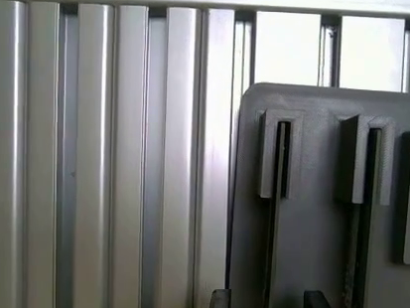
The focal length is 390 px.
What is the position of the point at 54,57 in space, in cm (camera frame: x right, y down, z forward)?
(-6.9, -4.4, 18.9)

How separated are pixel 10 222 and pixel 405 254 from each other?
0.585 feet

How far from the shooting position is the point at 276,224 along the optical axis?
0.481 ft

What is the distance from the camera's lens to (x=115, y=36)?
0.619 feet

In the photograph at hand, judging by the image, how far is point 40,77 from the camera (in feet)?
0.619

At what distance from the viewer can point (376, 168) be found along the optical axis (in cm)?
14.5

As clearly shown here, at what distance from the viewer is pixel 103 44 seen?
0.188m

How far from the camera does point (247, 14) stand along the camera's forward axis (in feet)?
0.613

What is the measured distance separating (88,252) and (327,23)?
15.5 centimetres

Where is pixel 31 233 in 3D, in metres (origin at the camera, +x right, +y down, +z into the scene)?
(-0.080, 0.037, 0.185)

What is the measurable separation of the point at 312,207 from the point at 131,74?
0.337 feet

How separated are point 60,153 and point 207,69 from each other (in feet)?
0.258

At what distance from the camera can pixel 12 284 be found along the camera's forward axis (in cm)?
18.3

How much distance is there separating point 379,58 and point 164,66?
0.330ft

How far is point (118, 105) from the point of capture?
186 mm

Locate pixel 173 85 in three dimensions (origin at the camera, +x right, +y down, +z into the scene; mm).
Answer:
(-14, -31, 185)

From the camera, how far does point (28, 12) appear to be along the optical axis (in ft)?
0.626

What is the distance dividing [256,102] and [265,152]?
3.2cm
